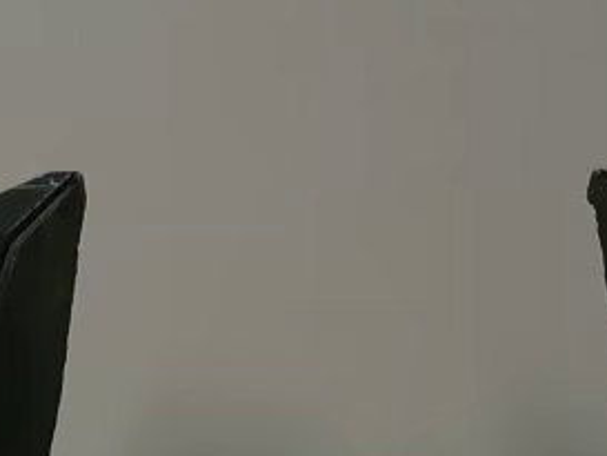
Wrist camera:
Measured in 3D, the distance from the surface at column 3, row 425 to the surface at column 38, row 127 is 16.9 centimetres.
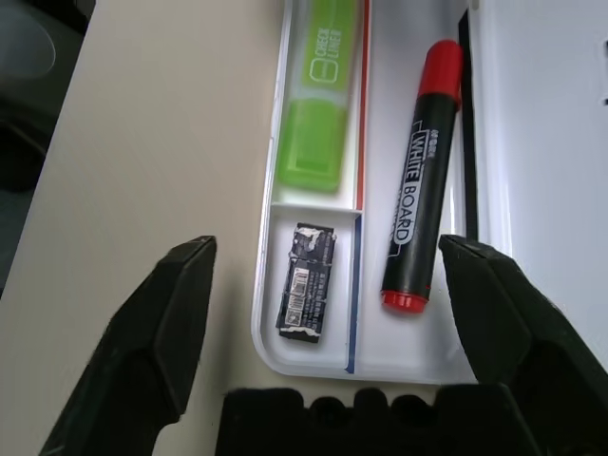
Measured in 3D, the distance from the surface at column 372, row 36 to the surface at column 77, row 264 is 16.9 centimetres.
